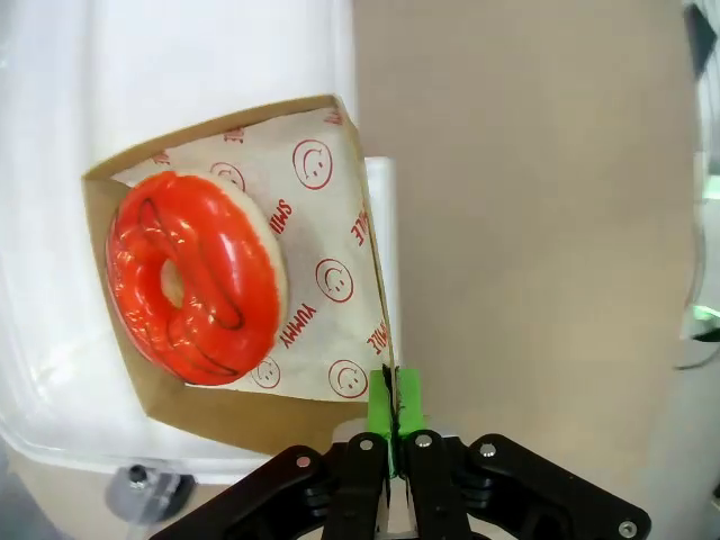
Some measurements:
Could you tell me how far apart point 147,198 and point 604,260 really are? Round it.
Approx. 26 cm
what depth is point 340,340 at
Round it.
Approx. 16 cm
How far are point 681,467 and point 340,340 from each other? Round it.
Approx. 43 cm
